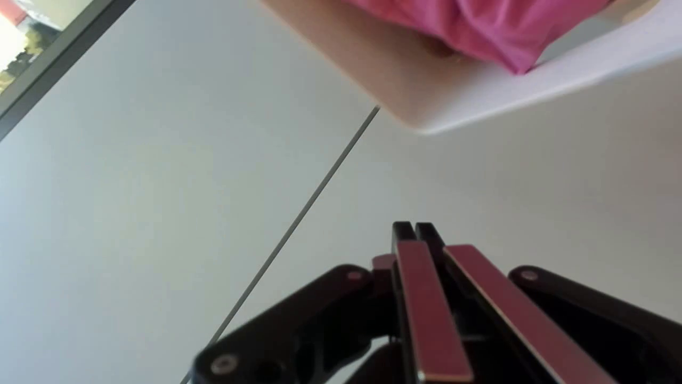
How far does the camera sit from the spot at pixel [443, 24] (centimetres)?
~30.4cm
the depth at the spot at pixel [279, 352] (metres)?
~0.085m
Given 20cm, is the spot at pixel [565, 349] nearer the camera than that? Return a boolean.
true
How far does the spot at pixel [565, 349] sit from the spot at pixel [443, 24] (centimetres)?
~27.9cm
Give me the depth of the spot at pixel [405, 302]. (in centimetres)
~10.0cm
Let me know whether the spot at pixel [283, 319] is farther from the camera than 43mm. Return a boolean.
true
